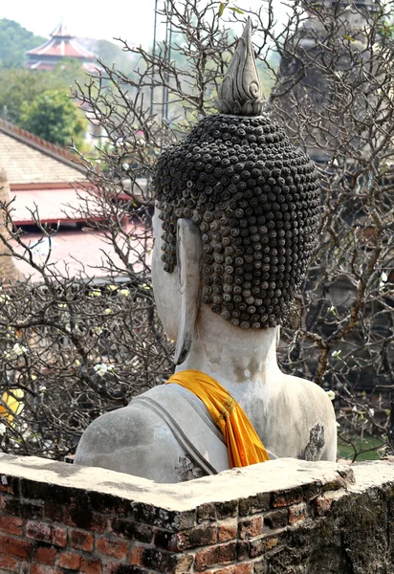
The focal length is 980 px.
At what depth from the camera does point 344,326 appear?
692 cm

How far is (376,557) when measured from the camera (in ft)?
10.9

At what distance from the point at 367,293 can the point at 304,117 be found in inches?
56.4

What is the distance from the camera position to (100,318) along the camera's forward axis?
724 centimetres

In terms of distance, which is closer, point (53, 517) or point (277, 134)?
point (53, 517)

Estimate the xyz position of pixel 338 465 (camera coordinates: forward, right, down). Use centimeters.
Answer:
(329, 48, 60)

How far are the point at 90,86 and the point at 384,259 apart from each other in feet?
9.26

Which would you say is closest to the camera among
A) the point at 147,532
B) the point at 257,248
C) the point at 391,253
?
the point at 147,532

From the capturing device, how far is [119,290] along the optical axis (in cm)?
771

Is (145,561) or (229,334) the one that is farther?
(229,334)

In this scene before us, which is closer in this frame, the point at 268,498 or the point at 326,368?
the point at 268,498

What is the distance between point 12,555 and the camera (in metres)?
2.98

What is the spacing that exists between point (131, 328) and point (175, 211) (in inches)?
154

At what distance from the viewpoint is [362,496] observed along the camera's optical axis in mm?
3275

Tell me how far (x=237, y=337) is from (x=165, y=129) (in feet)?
18.5

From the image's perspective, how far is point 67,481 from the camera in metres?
2.90

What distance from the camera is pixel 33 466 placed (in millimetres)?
3100

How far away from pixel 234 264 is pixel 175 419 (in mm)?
579

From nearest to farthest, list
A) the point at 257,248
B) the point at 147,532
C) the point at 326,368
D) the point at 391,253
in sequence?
1. the point at 147,532
2. the point at 257,248
3. the point at 326,368
4. the point at 391,253

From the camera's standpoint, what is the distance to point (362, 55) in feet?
38.5

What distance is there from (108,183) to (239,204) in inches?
185

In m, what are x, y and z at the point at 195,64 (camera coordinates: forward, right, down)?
(7.85, -0.01, -1.78)

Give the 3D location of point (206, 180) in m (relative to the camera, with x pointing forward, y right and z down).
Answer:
(3.44, 0.03, -0.37)
